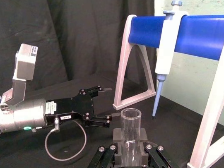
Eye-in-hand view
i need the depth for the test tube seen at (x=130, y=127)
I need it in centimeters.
14.0 centimeters.
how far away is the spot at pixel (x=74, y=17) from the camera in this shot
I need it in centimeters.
69.8 centimeters.
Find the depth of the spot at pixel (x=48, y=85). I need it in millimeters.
743 millimeters.
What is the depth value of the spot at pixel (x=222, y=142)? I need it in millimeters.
342 millimeters.
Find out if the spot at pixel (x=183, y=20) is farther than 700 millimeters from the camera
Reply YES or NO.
NO.
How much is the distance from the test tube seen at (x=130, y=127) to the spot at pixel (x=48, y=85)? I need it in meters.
0.676 meters.
